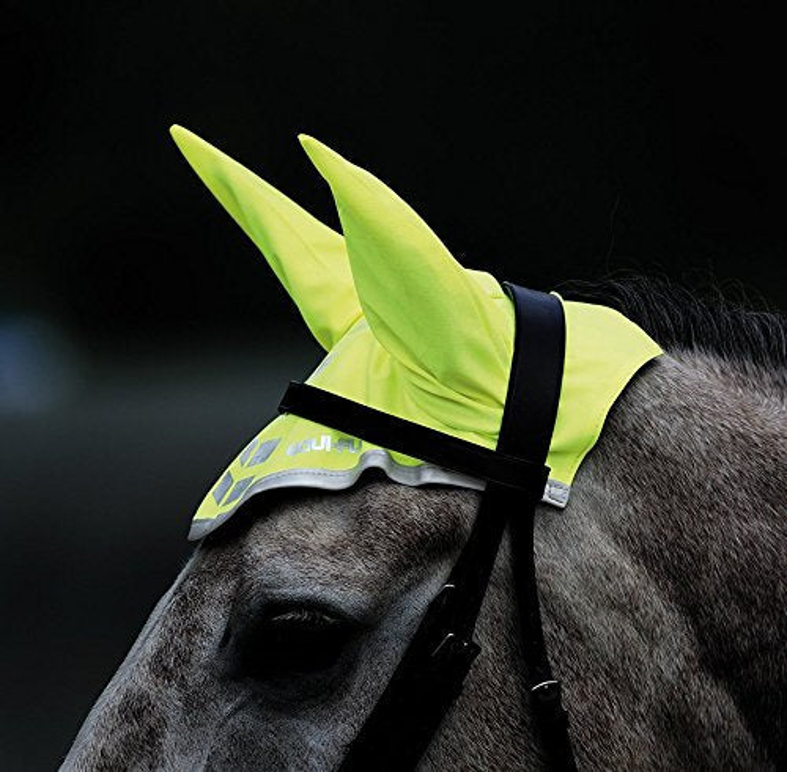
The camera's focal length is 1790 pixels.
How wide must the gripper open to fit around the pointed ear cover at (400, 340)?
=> Around 9.6 in, I'd say.
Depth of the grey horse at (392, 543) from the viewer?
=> That's 43.6 in.
